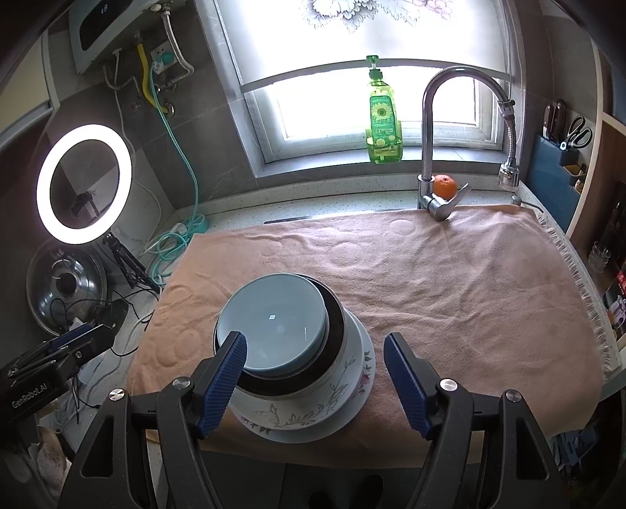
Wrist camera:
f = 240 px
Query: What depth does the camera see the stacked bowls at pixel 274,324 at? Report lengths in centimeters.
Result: 22.5
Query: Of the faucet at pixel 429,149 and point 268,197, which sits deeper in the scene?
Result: point 268,197
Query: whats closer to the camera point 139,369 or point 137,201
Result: point 139,369
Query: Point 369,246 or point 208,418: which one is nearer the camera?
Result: point 208,418
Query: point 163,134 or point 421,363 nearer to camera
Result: point 421,363
